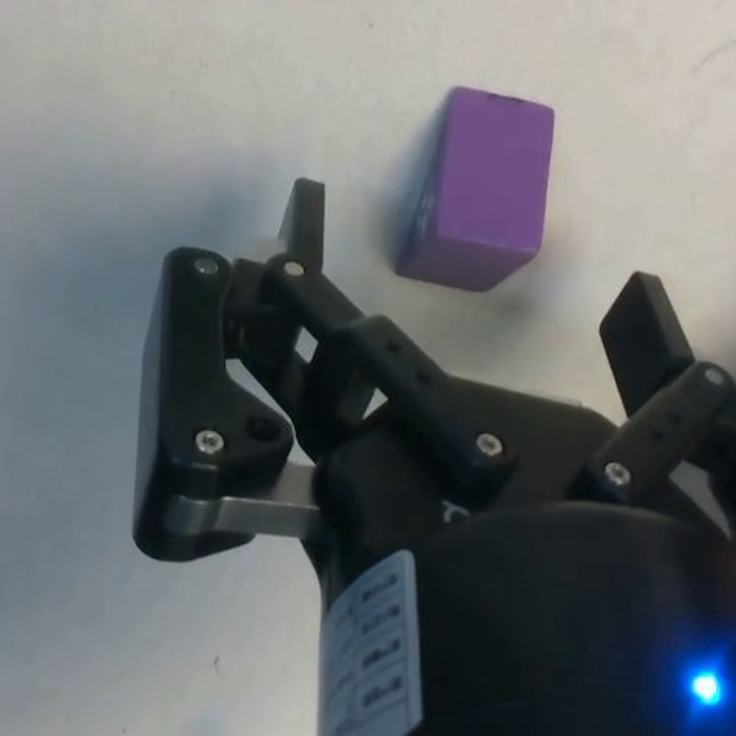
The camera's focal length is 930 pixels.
Q1. Ignore everything else; how wide is the block? (Unit: cm)
A1. 3.4

Q2. Length of the block (longest side)? (Unit: cm)
A2. 5.7

Q3. Distance of the block from the lens? (Unit: cm)
A3. 24.4

